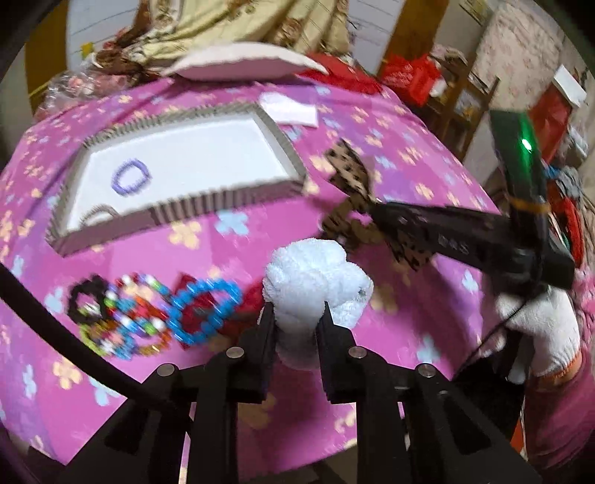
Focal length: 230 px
Compare the spot at (275, 223) with the spot at (408, 362): which one is closer to the camera?
a. the spot at (275, 223) b. the spot at (408, 362)
Answer:
b. the spot at (408, 362)
Compare the spot at (379, 129) with the striped tray seen at (230, 190): which one is closer to the camera?
a. the striped tray seen at (230, 190) b. the spot at (379, 129)
Answer:
a. the striped tray seen at (230, 190)
Compare the spot at (349, 69) with the pink flowered cloth seen at (409, 308): which one is closer to the camera?
a. the spot at (349, 69) b. the pink flowered cloth seen at (409, 308)
Answer:
b. the pink flowered cloth seen at (409, 308)
Compare the spot at (118, 268) with the spot at (208, 100): which one is closer to the camera?
a. the spot at (118, 268) b. the spot at (208, 100)
Answer:
a. the spot at (118, 268)
what depth is the spot at (310, 387) at
a. 17 centimeters b. 7 centimeters c. 11 centimeters d. 5 centimeters
Answer:
a. 17 centimeters
Between the pink flowered cloth seen at (409, 308) and the striped tray seen at (230, 190), how far is it?
a. 6 centimeters b. 23 centimeters c. 12 centimeters
Answer:
b. 23 centimeters
